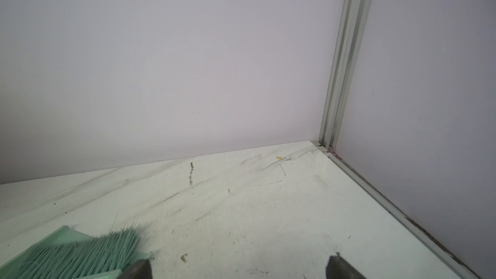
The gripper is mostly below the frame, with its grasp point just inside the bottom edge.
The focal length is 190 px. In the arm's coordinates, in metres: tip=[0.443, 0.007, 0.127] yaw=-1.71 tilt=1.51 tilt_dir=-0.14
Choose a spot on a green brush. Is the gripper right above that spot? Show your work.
Green brush: pixel (50, 264)
Going straight down, the gripper lands: below the picture
Error right in the picture ≈ -0.203 m
Error up in the picture ≈ 0.067 m
Picture right, in the arm's axes = (cos(yaw), sin(yaw)) = (cos(-1.71), sin(-1.71)) = (-0.139, -0.990)
Picture up, in the arm's axes = (-sin(yaw), cos(yaw)) = (0.990, -0.139)
Move = error right · picture right + error up · picture up = -0.203 · (-0.139, -0.990) + 0.067 · (0.990, -0.139) = (0.095, 0.192) m
Goal = tip + move = (0.443, 0.007) + (0.095, 0.192) = (0.538, 0.199) m
Length of the move = √(0.095² + 0.192²) = 0.214 m
Lined up (within 0.02 m)? 0.214 ≥ 0.02, so no
